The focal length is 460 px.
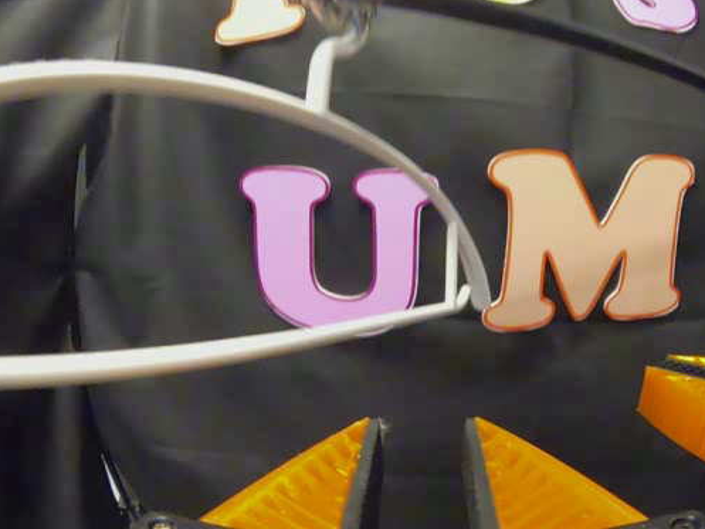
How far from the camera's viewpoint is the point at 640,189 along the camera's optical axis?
0.56 metres

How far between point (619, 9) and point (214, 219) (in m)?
0.80

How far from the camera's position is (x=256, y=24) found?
0.67 meters

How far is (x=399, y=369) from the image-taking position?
68.7 centimetres

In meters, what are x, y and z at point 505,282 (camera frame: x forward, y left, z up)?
(0.608, -0.213, -0.032)

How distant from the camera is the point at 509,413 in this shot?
66.4cm

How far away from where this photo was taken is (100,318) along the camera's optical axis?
758 millimetres

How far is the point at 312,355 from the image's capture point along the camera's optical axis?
2.289 ft

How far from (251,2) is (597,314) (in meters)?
0.84

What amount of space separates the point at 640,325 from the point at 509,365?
226 mm

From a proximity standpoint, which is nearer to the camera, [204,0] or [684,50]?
[684,50]

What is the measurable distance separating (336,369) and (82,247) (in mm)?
537

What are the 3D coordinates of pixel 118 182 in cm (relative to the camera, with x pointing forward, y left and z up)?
(74.1, 43.4, 15.5)

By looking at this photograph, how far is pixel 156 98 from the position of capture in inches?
28.50

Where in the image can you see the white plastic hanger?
(87, 226)

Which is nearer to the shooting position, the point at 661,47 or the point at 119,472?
the point at 661,47

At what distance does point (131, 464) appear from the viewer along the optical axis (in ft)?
2.48
